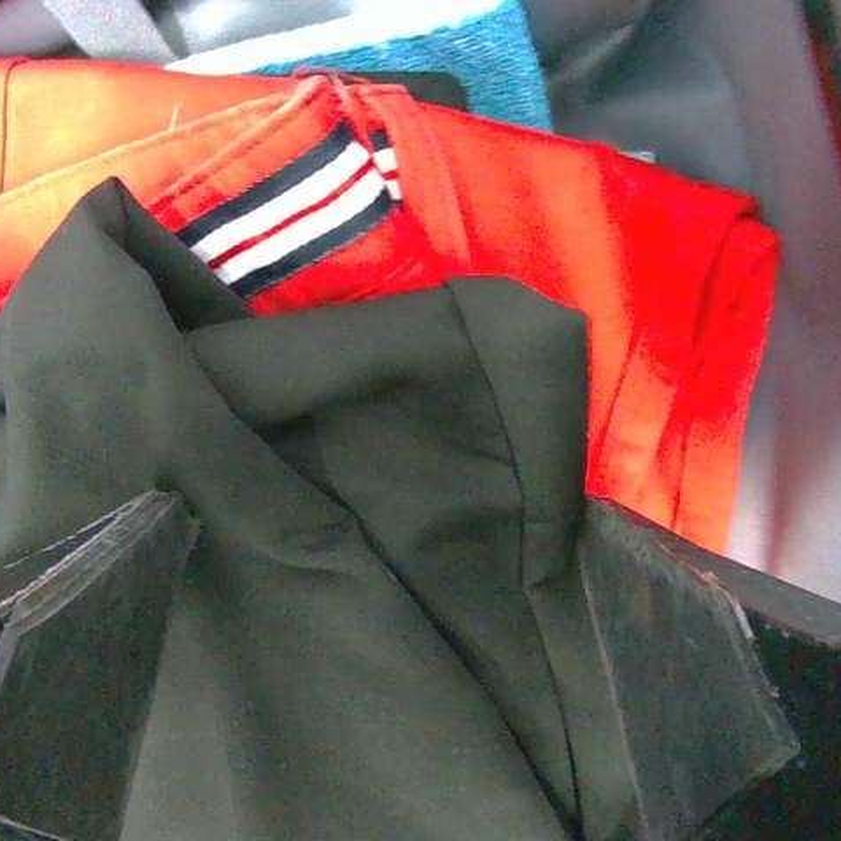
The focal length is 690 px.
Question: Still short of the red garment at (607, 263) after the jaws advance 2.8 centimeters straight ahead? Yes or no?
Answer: Yes.

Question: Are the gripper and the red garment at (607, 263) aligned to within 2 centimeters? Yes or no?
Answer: No.

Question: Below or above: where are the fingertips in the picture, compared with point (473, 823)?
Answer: Above.

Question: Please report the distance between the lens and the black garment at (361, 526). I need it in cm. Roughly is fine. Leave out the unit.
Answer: 14

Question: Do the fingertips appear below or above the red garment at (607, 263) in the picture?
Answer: Below.

